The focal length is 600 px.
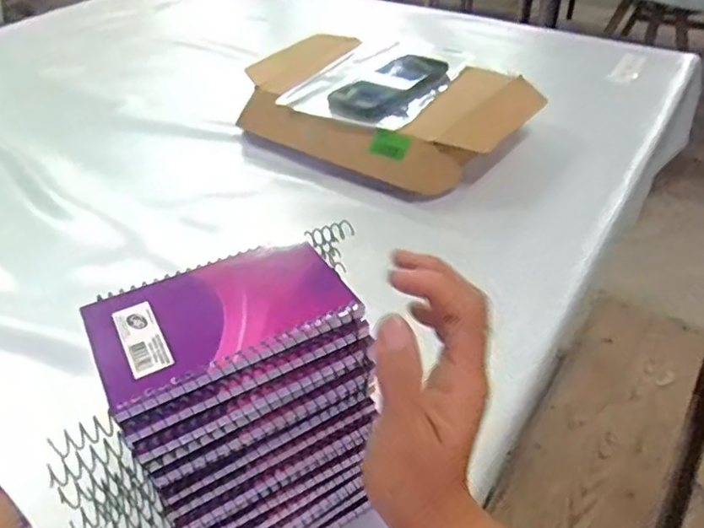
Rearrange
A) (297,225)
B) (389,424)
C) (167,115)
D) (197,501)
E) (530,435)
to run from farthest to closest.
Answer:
(530,435) > (167,115) > (297,225) > (197,501) > (389,424)

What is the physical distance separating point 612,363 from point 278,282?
1.15 metres

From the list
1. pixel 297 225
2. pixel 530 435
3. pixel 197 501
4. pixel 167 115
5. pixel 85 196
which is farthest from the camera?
pixel 530 435

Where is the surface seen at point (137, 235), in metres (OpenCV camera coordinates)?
(-0.253, -0.033, 0.709)

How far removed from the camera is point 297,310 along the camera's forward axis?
31.2 cm

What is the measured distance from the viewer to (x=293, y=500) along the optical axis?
1.182 ft

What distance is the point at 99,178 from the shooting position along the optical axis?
2.577 feet

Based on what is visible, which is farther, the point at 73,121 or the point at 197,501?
the point at 73,121

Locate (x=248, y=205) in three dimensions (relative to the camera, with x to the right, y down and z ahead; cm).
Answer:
(-12.6, -7.1, 73.2)

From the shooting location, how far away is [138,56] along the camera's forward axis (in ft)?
3.48

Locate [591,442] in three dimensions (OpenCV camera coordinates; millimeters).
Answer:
(460, 343, 1157)

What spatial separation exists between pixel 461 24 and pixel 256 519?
1.04 metres

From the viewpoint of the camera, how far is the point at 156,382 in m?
0.28

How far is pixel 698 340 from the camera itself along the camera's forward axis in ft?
4.35

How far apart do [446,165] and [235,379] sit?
46.1 cm

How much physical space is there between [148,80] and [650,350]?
44.73 inches

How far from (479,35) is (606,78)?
0.26m

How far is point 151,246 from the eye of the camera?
69.4 centimetres

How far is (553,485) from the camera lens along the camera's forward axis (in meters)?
1.08

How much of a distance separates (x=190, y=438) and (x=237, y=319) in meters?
0.06

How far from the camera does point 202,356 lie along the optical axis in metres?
0.29

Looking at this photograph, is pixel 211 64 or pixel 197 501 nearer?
pixel 197 501

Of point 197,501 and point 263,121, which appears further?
point 263,121
